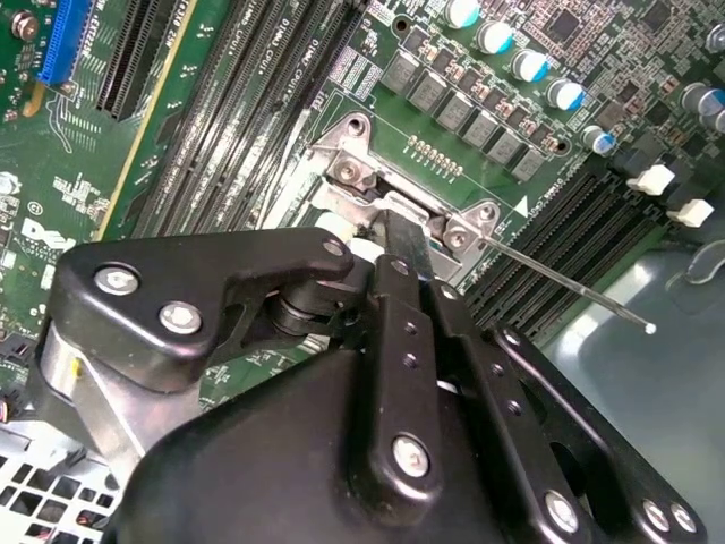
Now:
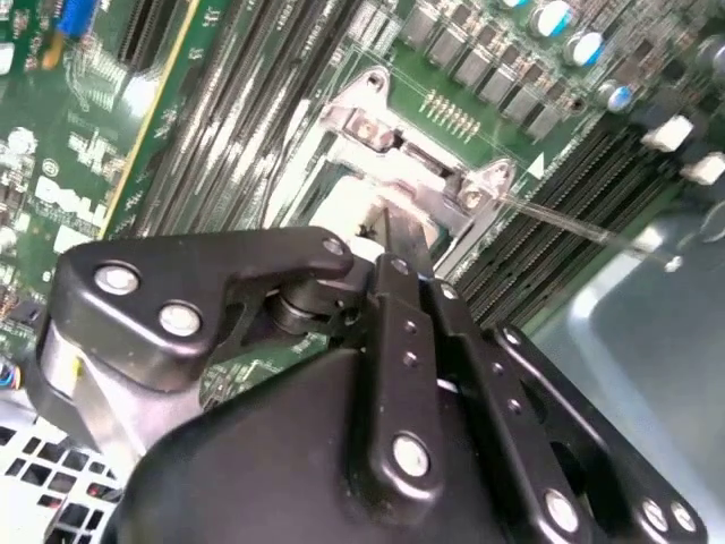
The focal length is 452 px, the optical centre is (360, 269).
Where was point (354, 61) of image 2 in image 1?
[336, 105]
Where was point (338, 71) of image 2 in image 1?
[320, 115]
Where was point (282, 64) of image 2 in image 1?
[263, 108]
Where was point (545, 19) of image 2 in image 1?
[527, 65]
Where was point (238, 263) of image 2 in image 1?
on the gripper
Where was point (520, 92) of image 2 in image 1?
[504, 134]
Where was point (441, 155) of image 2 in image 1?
[425, 197]
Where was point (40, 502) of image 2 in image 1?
[28, 532]
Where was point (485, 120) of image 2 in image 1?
[469, 161]
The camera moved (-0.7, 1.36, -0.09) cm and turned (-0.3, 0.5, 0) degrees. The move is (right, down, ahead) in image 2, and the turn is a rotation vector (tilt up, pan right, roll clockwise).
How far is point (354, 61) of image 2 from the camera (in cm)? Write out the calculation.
Same point in image 1: (336, 105)
Lens distortion: small
Corrected for the turn = (336, 105) rotated by (0.3, -0.5, 0) degrees = (332, 102)
Parallax in y = 102 - 61 = 41 px
Pixels from centre = 102 - 269 = -167 px
Depth = (focal length * move down - pixels from centre * move ahead) / parallax = (452 * 1.36 - (-167) * (-0.09)) / 41 = (614.72 - 15.03) / 41 = 599.69 / 41 = 14.6 cm
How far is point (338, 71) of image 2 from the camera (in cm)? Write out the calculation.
Same point in image 1: (320, 115)
Lens distortion: small
Corrected for the turn = (320, 115) rotated by (0.3, -0.5, 0) degrees = (316, 112)
Parallax in y = 112 - 71 = 41 px
Pixels from centre = 112 - 269 = -157 px
Depth = (focal length * move down - pixels from centre * move ahead) / parallax = (452 * 1.36 - (-157) * (-0.09)) / 41 = (614.72 - 14.13) / 41 = 600.59 / 41 = 14.6 cm
